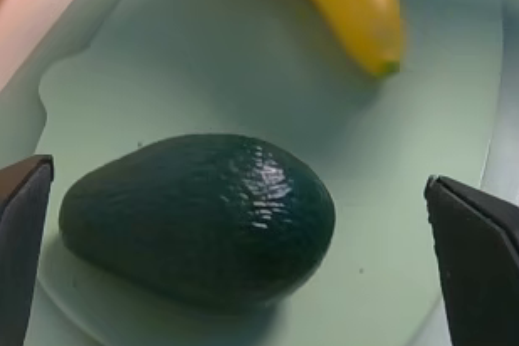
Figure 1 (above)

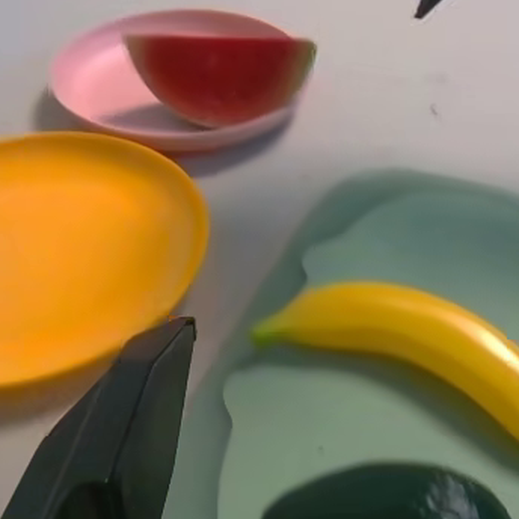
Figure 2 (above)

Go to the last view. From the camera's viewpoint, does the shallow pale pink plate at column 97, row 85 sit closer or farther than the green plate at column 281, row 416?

farther

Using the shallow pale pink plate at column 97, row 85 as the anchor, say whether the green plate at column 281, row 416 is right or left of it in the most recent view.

right

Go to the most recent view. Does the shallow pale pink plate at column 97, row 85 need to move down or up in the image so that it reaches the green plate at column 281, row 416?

down

